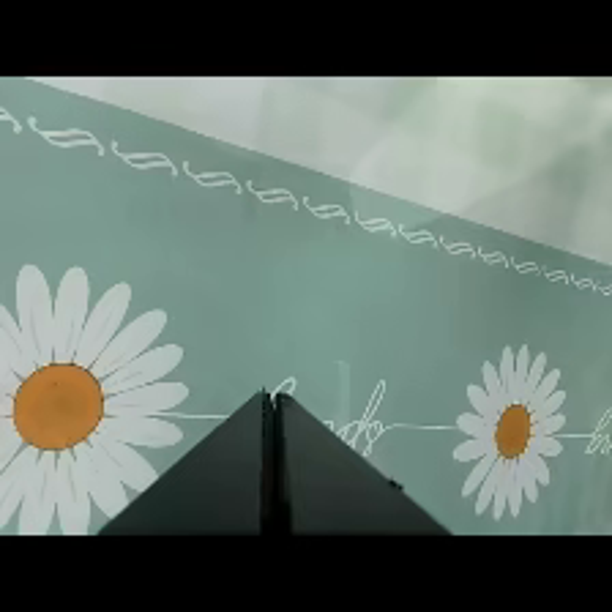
(1) In three-dimensional space, how far apart are the spot at <310, 124> and the spot at <135, 249> in millimetres?
Solution: 117
(2) Find the distance between the spot at <135, 249> and the camera. Measure in millimetres.
Solution: 296
(3) Depth-wise, the spot at <553, 411> or the spot at <50, 471>: which comes first?
Solution: spot at <50, 471>
(4) Find the real distance, not the image one, between the spot at <61, 402> and the spot at <553, 411>. Measure in millimetres.
Solution: 356
